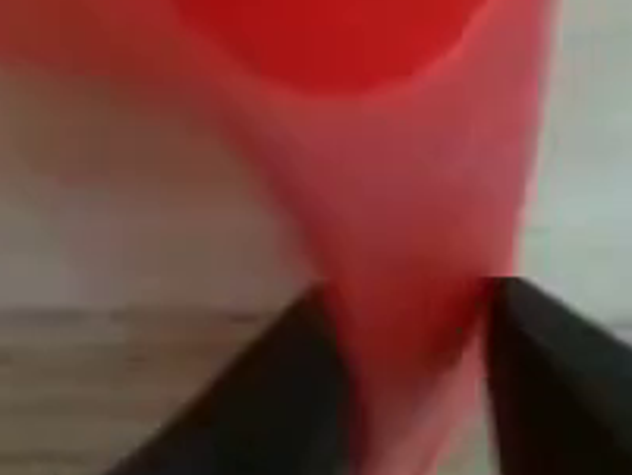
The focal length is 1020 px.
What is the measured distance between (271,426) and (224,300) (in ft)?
0.145

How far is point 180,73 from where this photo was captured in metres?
0.110

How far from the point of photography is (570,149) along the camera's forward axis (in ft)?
0.466

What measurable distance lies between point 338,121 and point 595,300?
52 millimetres

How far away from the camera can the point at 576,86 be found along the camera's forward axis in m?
0.143

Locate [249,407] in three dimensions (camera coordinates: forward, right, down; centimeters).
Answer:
(7.6, -0.5, 1.2)

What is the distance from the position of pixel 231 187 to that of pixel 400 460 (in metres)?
0.038

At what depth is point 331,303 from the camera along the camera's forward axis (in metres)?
0.101

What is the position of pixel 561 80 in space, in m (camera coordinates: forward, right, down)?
(0.140, 0.034, -0.022)

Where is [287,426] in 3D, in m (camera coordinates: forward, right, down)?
(0.073, -0.002, 0.013)

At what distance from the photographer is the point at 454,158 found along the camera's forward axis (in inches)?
4.99

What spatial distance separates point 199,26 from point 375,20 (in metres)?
0.022

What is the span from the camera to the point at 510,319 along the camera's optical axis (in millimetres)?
95

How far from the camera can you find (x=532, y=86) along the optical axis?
136 millimetres

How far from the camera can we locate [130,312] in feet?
0.365

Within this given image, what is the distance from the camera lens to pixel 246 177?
11.6 cm
